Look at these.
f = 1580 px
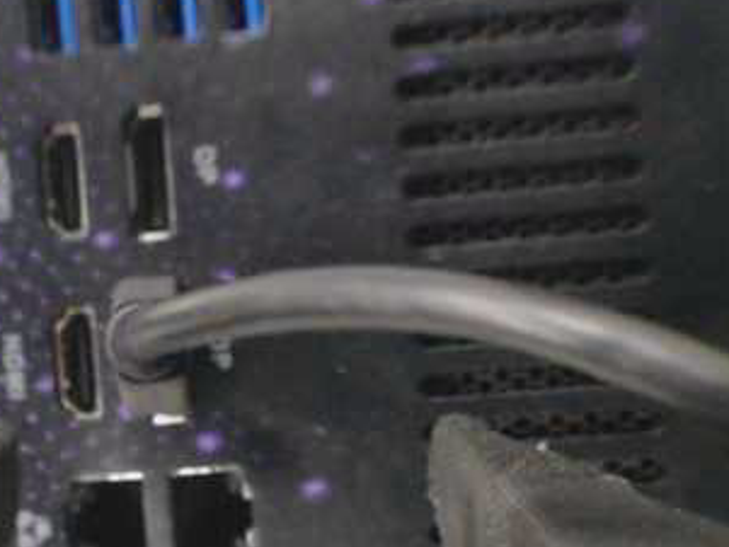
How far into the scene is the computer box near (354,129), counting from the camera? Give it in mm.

Around 205 mm

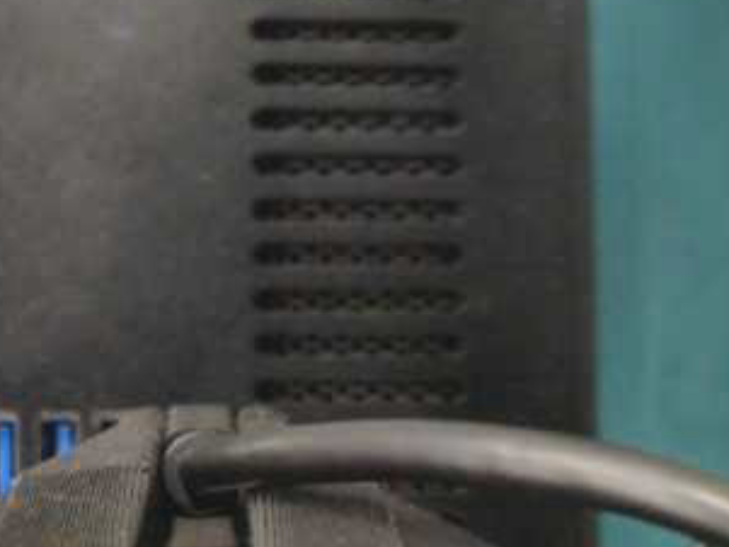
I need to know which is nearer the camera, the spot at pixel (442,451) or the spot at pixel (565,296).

The spot at pixel (442,451)

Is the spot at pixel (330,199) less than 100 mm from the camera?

No

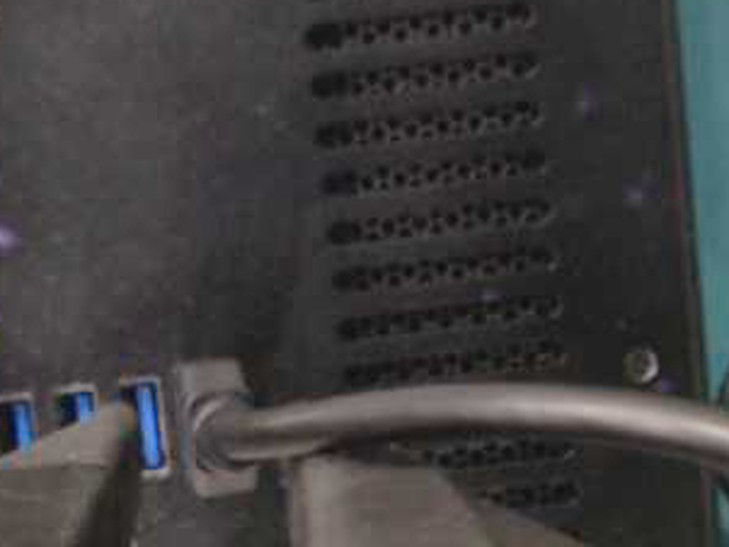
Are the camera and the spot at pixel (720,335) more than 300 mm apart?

Yes

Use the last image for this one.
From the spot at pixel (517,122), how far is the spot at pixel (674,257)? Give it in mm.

Around 28 mm

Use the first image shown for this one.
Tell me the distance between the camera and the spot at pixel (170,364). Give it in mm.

Around 203 mm

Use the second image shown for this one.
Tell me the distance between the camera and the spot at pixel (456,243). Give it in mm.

Around 226 mm

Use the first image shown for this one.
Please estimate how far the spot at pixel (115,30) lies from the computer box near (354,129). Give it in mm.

Around 35 mm

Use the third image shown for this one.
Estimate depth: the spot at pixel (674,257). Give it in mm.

Around 216 mm

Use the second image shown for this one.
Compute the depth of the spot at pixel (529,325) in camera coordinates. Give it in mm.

Around 226 mm

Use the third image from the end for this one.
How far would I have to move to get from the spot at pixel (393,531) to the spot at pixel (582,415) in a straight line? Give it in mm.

Around 28 mm

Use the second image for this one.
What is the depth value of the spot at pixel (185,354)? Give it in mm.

Around 218 mm

